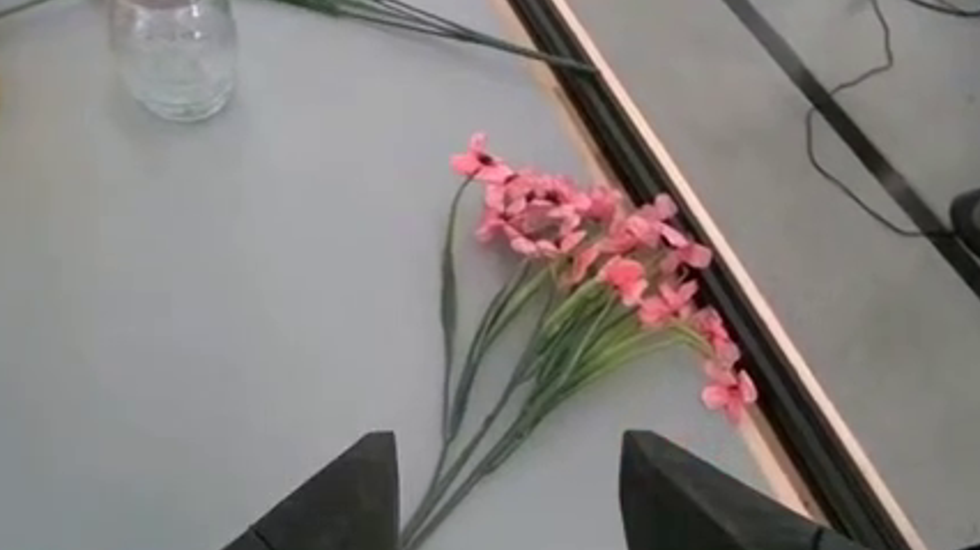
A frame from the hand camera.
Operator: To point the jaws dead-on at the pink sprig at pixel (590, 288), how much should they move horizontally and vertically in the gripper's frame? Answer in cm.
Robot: right: 7.4cm, down: 6.5cm
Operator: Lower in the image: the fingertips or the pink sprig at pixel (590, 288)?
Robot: the fingertips
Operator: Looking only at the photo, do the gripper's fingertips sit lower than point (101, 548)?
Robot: no
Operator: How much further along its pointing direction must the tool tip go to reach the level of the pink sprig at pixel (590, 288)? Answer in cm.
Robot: 30.9cm
